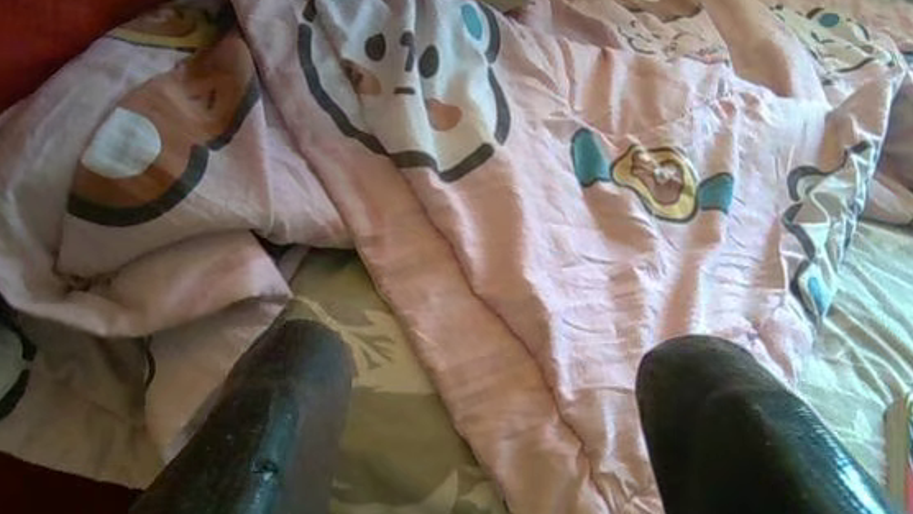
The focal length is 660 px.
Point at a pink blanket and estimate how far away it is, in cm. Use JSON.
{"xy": [624, 166], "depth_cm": 49.8}
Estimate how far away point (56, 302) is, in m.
0.348
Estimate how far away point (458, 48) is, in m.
0.475
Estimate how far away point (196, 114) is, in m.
0.381
